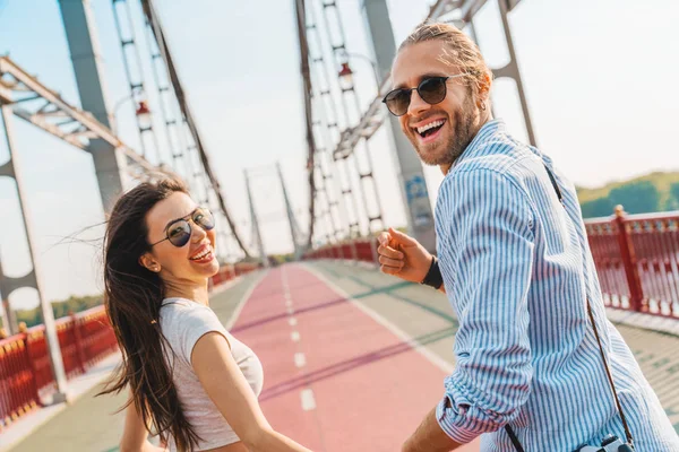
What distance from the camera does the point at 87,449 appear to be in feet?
22.1

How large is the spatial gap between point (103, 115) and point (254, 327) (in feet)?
16.5

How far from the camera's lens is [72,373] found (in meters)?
11.7

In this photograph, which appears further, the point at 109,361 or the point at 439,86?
the point at 109,361

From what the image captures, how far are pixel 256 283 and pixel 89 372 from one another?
2318 centimetres

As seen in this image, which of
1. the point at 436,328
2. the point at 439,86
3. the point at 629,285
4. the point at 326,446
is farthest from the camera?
the point at 436,328

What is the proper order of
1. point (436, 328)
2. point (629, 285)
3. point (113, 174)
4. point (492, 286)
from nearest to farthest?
1. point (492, 286)
2. point (629, 285)
3. point (436, 328)
4. point (113, 174)

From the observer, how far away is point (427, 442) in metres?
1.33

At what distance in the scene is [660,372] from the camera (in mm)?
5527

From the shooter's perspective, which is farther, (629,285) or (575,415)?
(629,285)

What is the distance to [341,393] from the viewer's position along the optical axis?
7.24m

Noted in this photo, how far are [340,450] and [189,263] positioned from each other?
3533 millimetres

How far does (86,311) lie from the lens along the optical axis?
13.3 m

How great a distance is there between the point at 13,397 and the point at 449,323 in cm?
573

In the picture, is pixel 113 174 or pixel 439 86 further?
pixel 113 174

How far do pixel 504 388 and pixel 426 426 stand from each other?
20 centimetres

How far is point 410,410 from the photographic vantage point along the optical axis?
19.9ft

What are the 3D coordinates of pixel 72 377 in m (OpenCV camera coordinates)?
(-4.35, 2.48, 11.57)

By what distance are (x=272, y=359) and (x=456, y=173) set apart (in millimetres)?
8839

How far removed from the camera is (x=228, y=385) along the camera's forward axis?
6.19ft

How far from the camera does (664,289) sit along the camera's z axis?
23.2 feet

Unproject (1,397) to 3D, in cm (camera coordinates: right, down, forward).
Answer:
(-398, 202, 836)

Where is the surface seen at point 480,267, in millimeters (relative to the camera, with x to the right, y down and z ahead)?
(246, 72, 1235)
